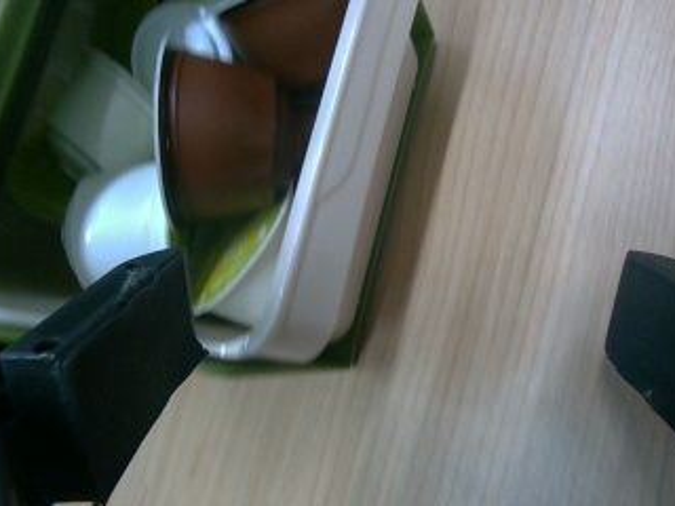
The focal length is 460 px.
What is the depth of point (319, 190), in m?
0.12
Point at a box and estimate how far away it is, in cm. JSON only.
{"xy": [359, 133], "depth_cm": 12.9}
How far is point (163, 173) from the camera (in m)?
0.12
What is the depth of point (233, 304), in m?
0.13
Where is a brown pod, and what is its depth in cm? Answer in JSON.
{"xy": [233, 150], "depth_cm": 12.4}
